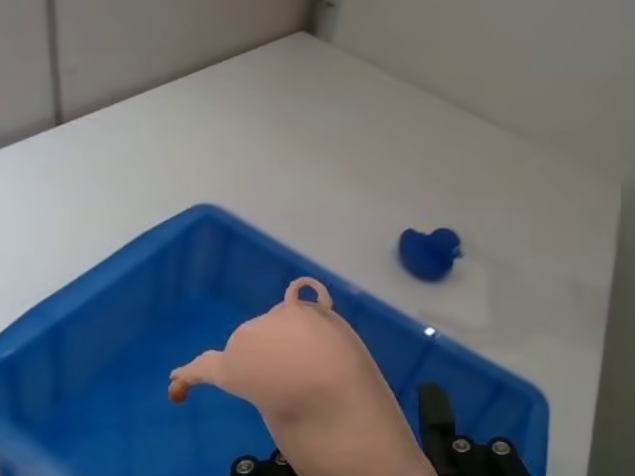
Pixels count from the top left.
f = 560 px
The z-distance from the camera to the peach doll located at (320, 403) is 5.6 inches.
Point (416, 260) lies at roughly 17.6 inches from the camera.
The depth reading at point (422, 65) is 28.9 inches.
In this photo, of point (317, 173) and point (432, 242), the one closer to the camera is point (432, 242).
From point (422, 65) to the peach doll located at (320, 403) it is 26.2 inches.
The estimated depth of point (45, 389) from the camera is 11.1 inches.
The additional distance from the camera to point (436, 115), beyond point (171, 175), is 8.5 inches.
